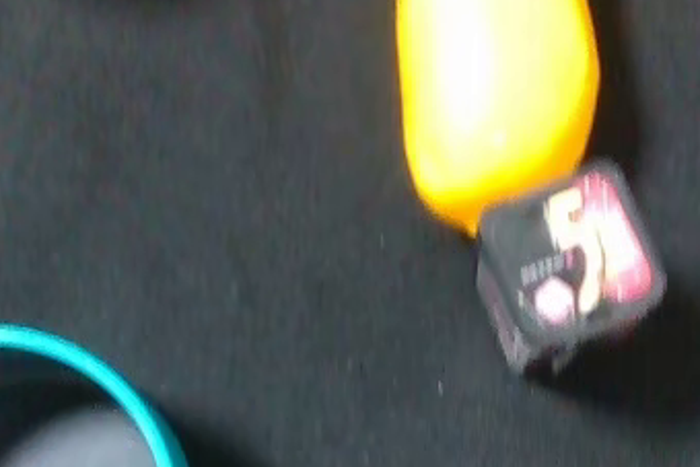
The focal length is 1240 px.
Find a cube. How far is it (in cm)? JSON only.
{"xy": [569, 268], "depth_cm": 33.7}
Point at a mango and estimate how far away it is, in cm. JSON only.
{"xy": [493, 33], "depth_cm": 37.6}
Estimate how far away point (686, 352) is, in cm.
40.8
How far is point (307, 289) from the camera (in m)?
0.42
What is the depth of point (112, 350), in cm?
42.6
